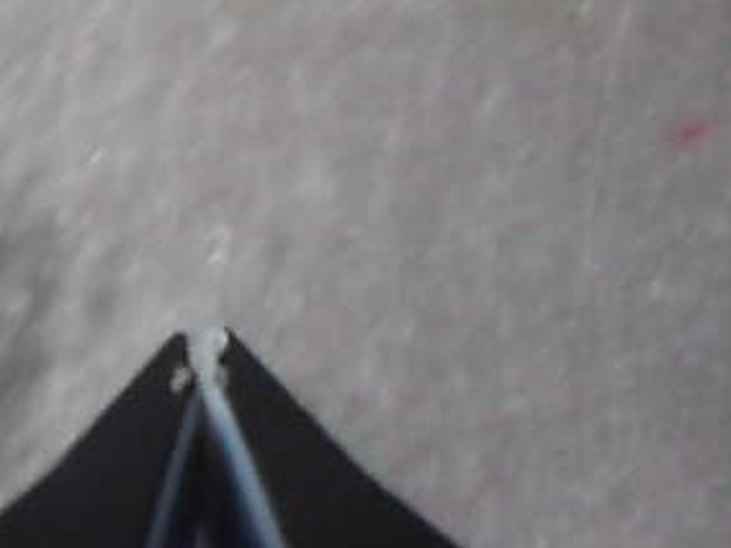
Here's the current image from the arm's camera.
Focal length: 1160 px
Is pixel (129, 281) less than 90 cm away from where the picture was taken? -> yes
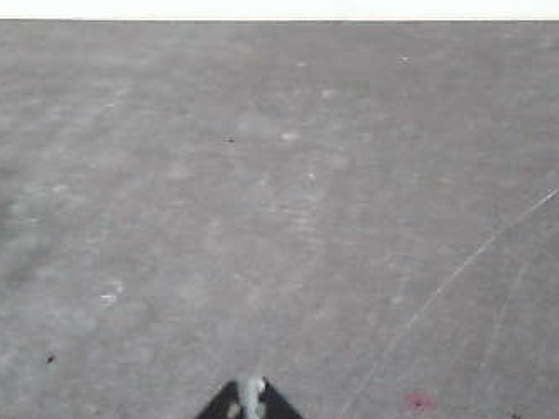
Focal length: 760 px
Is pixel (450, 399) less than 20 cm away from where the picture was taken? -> no
